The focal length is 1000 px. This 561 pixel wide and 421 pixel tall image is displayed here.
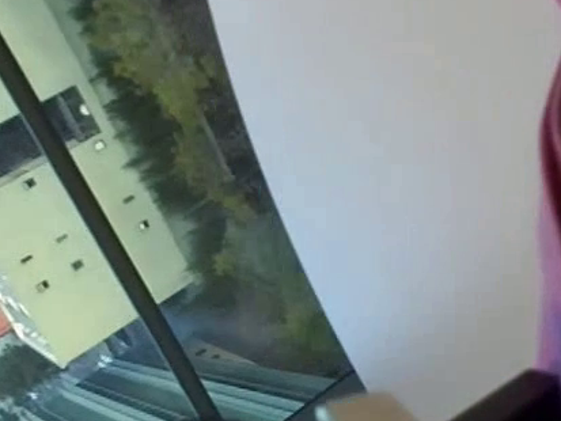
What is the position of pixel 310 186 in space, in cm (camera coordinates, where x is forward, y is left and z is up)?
(58.9, -1.9, 1.4)

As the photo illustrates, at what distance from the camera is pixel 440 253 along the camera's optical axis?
1.624 feet

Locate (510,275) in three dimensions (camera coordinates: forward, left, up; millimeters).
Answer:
(450, -106, -30)

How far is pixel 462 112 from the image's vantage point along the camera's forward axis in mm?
412

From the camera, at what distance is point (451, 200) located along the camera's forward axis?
459mm

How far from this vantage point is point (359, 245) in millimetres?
572

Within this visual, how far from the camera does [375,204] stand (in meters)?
0.53

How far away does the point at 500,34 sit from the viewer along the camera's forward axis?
0.36m

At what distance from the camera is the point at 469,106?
406mm

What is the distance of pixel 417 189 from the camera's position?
48.0 centimetres

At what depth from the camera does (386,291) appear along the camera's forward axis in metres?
0.58

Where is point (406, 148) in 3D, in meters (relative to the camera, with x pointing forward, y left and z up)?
(0.467, -0.060, 0.029)
